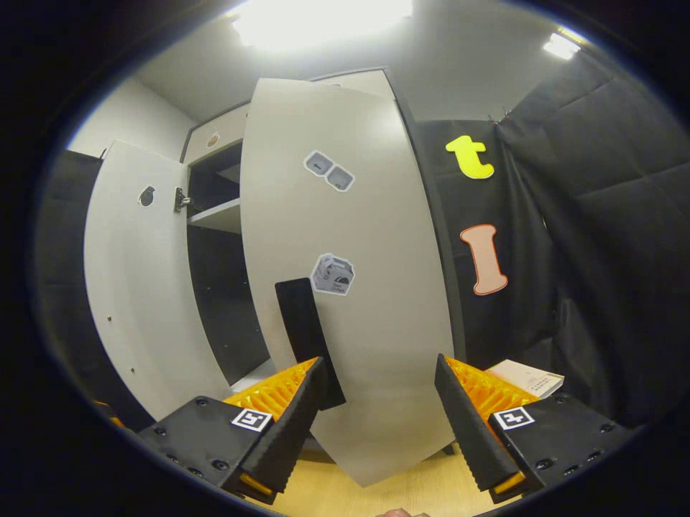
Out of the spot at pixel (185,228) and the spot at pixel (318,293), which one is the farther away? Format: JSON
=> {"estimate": "spot at pixel (185,228)"}
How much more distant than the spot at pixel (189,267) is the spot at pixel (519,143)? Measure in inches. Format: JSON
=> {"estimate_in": 11.2}
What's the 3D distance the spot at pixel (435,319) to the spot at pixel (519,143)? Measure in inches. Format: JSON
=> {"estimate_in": 40.1}
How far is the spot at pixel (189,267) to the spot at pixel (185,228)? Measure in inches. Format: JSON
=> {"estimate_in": 3.6}
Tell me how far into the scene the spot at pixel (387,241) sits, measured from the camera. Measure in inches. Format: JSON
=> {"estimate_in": 11.6}
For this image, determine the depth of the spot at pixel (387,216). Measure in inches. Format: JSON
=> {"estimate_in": 11.7}
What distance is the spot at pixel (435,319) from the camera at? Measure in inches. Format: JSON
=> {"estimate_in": 11.4}
